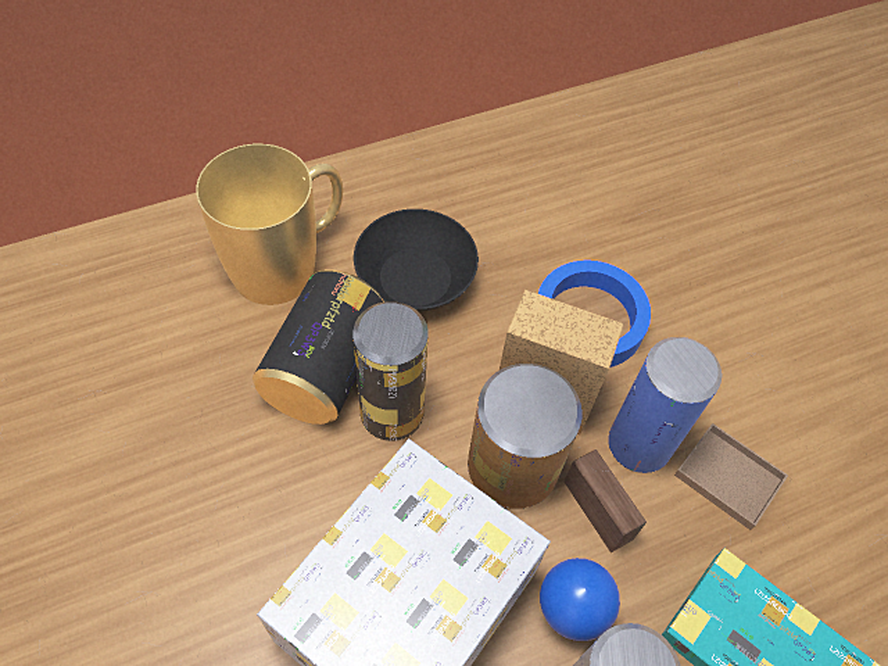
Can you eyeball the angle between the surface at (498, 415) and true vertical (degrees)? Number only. 90
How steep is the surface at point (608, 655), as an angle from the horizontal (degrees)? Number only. 1
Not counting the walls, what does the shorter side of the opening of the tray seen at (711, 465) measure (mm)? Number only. 52
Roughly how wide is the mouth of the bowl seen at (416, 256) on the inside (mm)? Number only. 108
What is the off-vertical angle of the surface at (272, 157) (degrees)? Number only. 0
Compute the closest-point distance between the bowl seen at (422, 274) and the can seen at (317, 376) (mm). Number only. 5
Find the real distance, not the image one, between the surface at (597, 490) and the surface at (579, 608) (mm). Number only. 92
